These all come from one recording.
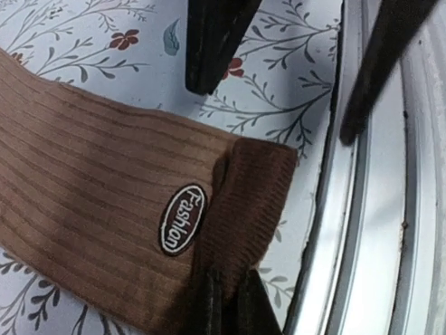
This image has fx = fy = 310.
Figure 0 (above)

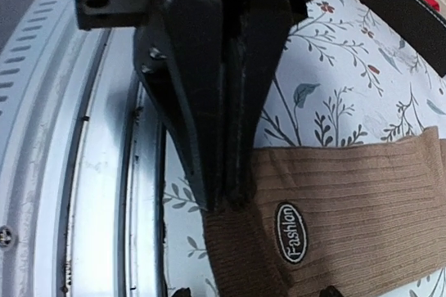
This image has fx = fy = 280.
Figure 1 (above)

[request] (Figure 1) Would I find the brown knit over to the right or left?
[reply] right
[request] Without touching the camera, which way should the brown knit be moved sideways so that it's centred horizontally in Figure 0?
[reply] right
